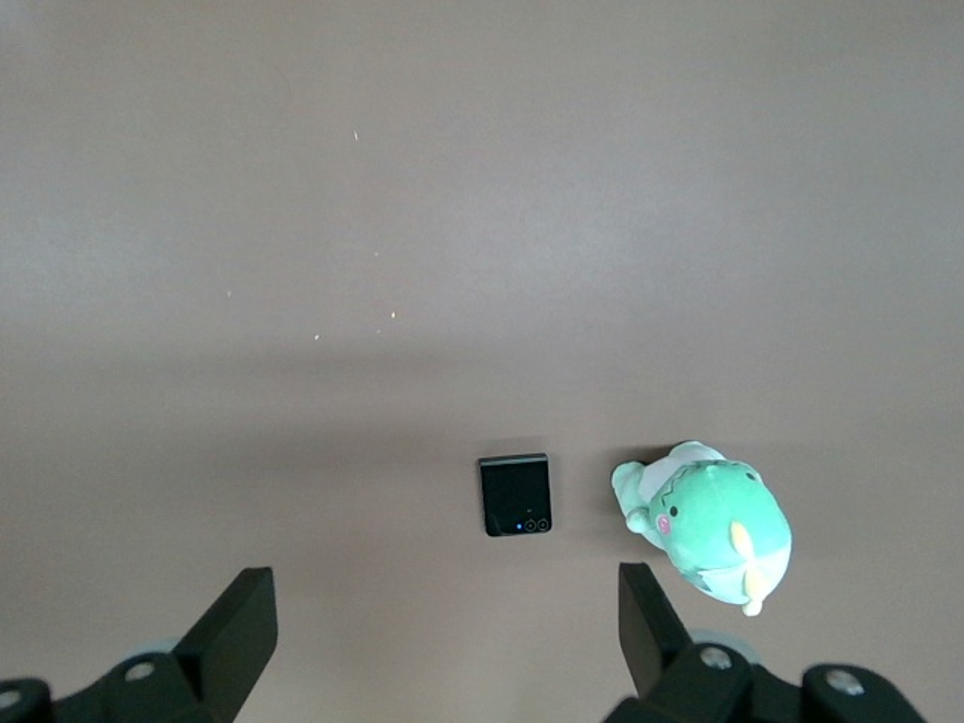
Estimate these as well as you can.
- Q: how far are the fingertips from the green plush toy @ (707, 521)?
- 33.7 cm
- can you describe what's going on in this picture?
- two black gripper fingers reach in from the bottom over a plain greyish-brown surface. a dark folded phone lies near the middle, and a mint green stuffed toy with pink cheeks is off to the right. a few tiny light specks are scattered on the surface too.
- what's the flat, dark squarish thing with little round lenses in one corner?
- it looks like a folded flip phone.
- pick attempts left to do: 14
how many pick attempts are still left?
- there are 14 pick attempts left.
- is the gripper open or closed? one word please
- open
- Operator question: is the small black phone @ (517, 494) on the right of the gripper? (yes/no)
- yes
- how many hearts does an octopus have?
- an octopus has three hearts.
